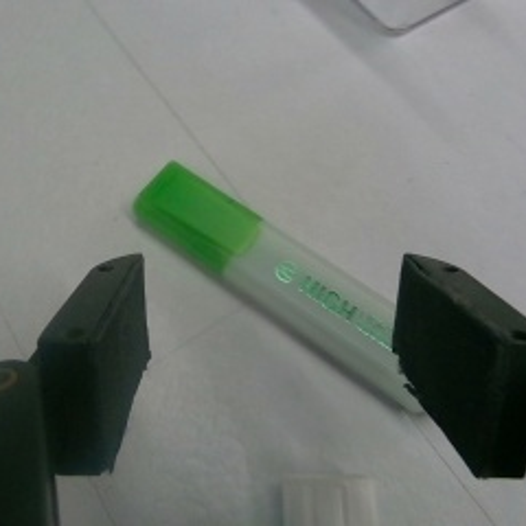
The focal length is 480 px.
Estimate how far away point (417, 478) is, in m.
0.146
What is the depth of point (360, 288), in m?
0.153
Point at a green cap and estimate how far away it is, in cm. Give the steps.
Location: (183, 207)
Edge pixels: (149, 185), (245, 249)
Span in pixels = sqrt((245 - 149)^2 + (249 - 185)^2) = 115 px
Actual span: about 4.0 cm
Distance = focal length * actual span / span in pixels = 480 * 4.0 / 115 = 16.7 cm
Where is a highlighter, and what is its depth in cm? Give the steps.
Location: (310, 294)
Edge pixels: (271, 314), (315, 254)
Span in pixels = sqrt((315 - 271)^2 + (314 - 254)^2) = 74 px
Actual span: about 2.4 cm
Distance = focal length * actual span / span in pixels = 480 * 2.4 / 74 = 15.6 cm
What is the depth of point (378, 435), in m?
0.150
